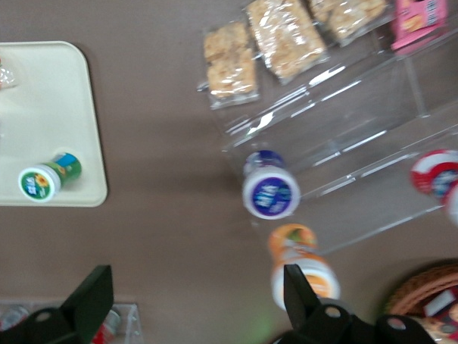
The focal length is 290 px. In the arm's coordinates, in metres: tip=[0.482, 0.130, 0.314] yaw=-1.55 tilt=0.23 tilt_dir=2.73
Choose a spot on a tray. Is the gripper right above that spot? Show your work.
Tray: pixel (46, 113)
Going straight down, the gripper lands at: (233, 133)
Offset right in the picture ≈ -0.299 m
Offset up in the picture ≈ 0.035 m
Picture right, in the arm's axes = (cos(yaw), sin(yaw)) = (cos(-1.55), sin(-1.55)) = (0.021, -1.000)
Picture up, in the arm's axes = (-sin(yaw), cos(yaw)) = (1.000, 0.021)
Move = offset right × picture right + offset up × picture up = -0.299 × (0.021, -1.000) + 0.035 × (1.000, 0.021) = (0.029, 0.300) m
Goal = tip + move = (0.482, 0.130) + (0.029, 0.300) = (0.511, 0.430) m
Length of the move = √(0.029² + 0.300²) = 0.301 m
Lined up (within 0.02 m)? 0.301 ≥ 0.02, so no
